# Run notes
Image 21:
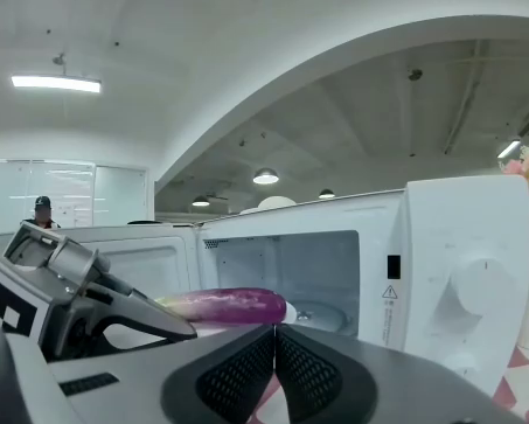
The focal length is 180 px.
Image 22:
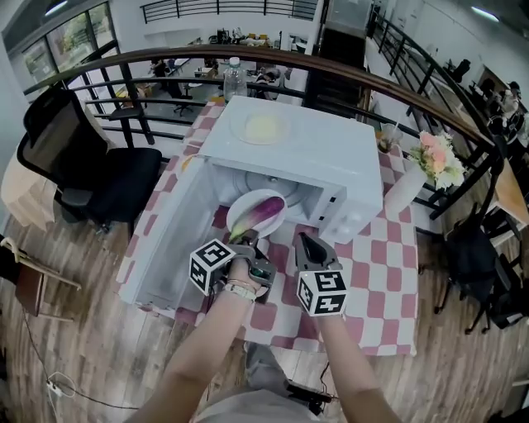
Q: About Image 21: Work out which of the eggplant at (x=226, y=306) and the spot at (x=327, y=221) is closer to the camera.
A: The eggplant at (x=226, y=306).
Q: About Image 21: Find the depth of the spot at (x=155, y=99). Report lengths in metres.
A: 2.60 m.
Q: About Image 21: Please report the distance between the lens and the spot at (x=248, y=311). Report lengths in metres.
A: 0.15 m.
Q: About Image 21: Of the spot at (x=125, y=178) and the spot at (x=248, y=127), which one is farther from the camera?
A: The spot at (x=248, y=127).
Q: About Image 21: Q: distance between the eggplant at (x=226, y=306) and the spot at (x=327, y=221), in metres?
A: 0.13 m.
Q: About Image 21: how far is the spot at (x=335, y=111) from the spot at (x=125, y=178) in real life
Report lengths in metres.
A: 4.04 m.
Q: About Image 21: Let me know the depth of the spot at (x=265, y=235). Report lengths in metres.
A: 0.23 m.
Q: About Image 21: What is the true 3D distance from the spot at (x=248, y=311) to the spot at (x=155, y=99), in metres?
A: 3.71 m.
